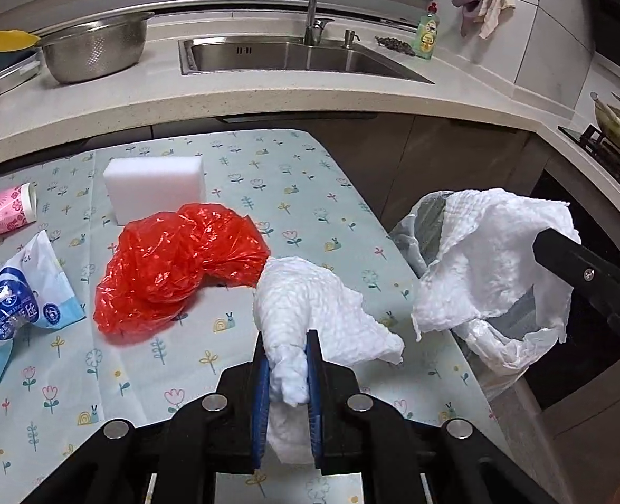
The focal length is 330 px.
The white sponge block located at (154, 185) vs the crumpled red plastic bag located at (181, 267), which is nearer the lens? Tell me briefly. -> The nearer one is the crumpled red plastic bag.
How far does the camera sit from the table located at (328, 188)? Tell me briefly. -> The depth is 0.397 metres.
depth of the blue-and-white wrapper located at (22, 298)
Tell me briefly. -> The blue-and-white wrapper located at (22, 298) sits about 0.180 metres away.
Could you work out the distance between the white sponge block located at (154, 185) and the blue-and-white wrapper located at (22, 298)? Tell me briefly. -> They're about 0.161 metres apart.
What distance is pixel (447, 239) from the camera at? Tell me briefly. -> About 0.158 metres from the camera.
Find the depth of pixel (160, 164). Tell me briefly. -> Maybe 0.274 metres.
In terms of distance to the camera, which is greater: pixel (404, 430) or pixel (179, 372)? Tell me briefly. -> It's pixel (179, 372).
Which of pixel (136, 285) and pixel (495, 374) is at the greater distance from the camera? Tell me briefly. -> Probably pixel (495, 374).
